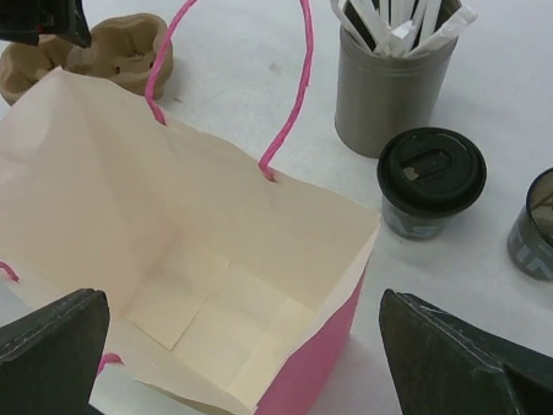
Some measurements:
### Would the gripper have to move left or right to meet the paper bag at (228, 268)? Use a full sentence.
To center on the paper bag at (228, 268), the arm must translate left.

### How far apart sideways are the gripper tips and the grey cylindrical holder at (386, 95), and in what direction? Use cm. Use a full sentence.
I need to move sideways to line up with the grey cylindrical holder at (386, 95), and the move is 13.4 cm to the right.

### Approach-axis distance from fingertips to the paper bag at (228, 268), please. Use cm. Use a full sentence.
Along the tool axis, the paper bag at (228, 268) sits beyond the tool tip by 20.4 cm.

### How far in front of the end effector tip, along its axis, is the grey cylindrical holder at (386, 95)? Use cm. Use a full sentence.
Depth-wise, along the approach, the grey cylindrical holder at (386, 95) lies in front of the fingers by 28.7 cm.

